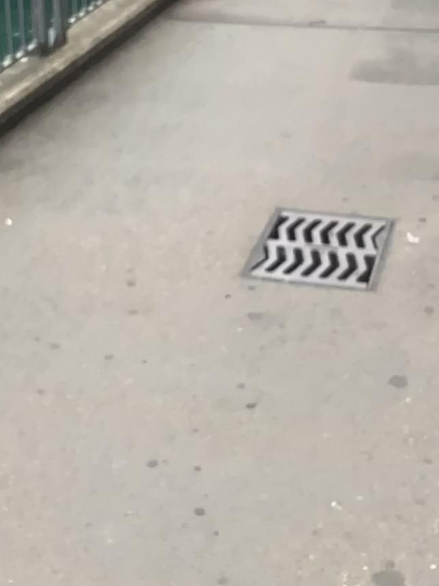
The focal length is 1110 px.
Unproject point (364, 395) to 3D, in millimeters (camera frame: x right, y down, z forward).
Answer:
(359, 253, 2804)

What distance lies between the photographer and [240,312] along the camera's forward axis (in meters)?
3.19

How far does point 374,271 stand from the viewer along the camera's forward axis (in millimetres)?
3453

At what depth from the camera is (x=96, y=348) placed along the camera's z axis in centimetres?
299

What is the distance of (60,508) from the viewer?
238 cm

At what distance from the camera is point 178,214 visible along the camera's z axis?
3826 millimetres

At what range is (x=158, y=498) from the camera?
7.94ft

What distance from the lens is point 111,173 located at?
416cm

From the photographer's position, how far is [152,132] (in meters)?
4.56

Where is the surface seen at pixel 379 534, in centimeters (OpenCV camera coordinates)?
(33, 49, 232)

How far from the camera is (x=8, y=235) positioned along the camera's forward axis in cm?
366
